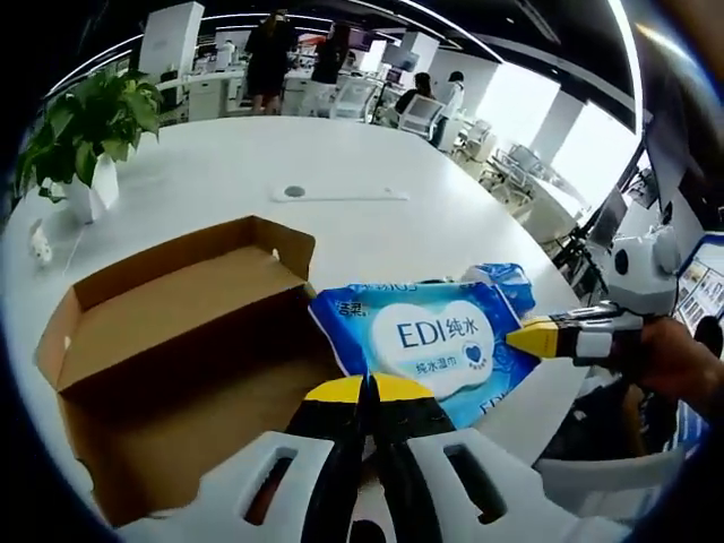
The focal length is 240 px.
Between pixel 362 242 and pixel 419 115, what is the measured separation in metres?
2.82

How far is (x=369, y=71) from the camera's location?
289.7cm

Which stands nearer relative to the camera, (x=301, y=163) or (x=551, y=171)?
(x=301, y=163)

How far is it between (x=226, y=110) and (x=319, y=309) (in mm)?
3372

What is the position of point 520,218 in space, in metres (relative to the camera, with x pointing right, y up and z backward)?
(1.569, 0.536, -2.107)

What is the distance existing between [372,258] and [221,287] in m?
0.23

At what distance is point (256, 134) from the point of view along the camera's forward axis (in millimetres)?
578

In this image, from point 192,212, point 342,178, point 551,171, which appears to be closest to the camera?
point 192,212

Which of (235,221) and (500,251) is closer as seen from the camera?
(235,221)

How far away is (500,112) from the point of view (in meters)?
3.69

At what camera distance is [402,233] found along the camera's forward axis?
434mm

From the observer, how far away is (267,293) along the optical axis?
7.10 inches

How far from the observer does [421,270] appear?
1.257 ft

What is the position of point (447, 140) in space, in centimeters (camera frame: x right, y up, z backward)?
(128.5, 217.1, -345.2)

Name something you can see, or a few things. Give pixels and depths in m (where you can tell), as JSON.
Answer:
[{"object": "blue wipes pack", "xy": [436, 345], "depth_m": 0.150}, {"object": "open shoe box", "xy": [158, 339]}]

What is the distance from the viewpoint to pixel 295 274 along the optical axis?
208 mm

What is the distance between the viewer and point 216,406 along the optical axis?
0.552 ft

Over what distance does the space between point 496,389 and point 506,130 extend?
5391 mm
